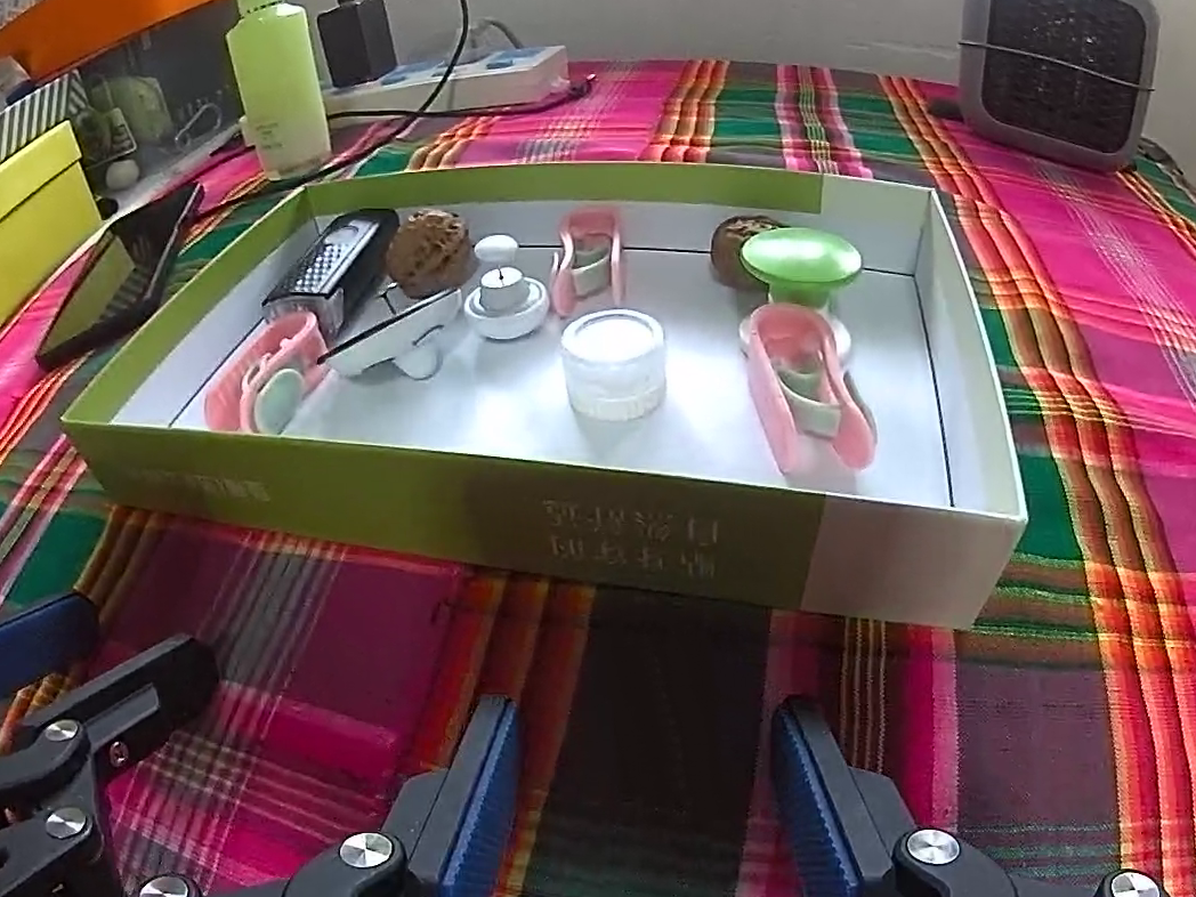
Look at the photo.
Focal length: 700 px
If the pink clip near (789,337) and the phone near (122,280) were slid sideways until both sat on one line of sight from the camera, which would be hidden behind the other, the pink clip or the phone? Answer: the phone
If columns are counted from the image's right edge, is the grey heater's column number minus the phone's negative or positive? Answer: negative
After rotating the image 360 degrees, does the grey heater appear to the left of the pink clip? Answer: no
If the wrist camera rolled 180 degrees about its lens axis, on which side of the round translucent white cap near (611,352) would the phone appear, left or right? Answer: right
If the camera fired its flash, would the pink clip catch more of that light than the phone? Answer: yes
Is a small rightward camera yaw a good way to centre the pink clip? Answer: yes
